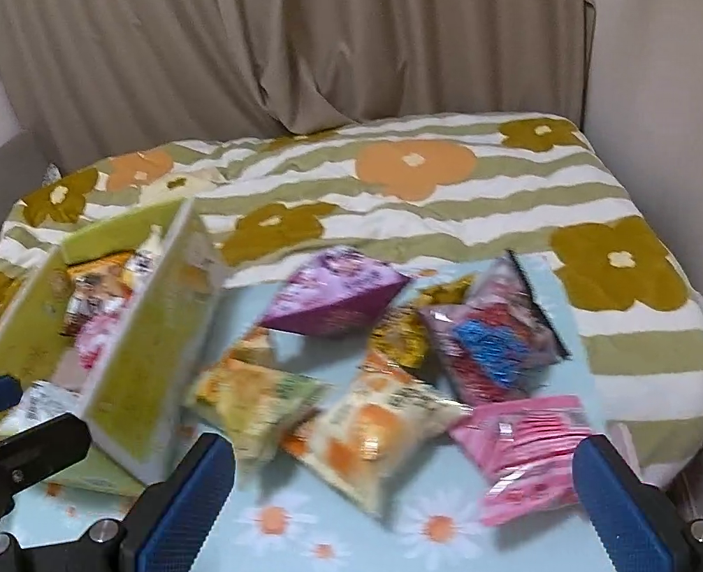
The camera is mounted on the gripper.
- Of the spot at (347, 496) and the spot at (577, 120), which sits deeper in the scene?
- the spot at (577, 120)
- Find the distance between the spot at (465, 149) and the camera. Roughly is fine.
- about 100 centimetres
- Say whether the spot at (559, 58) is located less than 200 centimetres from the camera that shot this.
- yes
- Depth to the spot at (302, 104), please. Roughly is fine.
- about 126 centimetres
